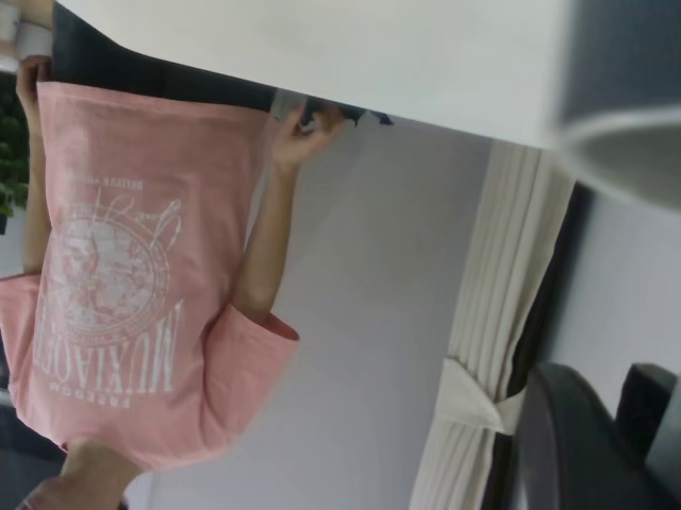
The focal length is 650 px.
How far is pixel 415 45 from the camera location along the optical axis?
1.283 feet

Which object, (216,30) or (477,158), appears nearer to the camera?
(216,30)

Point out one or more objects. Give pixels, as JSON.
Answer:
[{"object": "pink shirt", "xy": [117, 287]}]

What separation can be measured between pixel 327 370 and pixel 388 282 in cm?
23.8

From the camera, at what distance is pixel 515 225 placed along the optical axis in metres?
1.023

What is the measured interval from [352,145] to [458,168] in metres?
0.237

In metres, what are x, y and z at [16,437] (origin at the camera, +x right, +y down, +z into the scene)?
(-1.616, 0.856, 3.212)

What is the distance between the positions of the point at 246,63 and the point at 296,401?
1.018m

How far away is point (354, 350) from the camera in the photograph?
1.427m

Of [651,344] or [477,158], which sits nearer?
[651,344]

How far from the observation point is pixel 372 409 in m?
1.419

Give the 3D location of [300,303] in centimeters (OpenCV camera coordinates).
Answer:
(-10.5, 9.1, 144.9)

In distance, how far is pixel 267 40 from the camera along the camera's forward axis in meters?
0.455

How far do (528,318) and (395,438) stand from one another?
1.678ft

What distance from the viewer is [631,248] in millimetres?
798

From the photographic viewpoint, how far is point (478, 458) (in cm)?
119.3

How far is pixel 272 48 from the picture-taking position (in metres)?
0.473

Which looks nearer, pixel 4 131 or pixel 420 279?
pixel 420 279
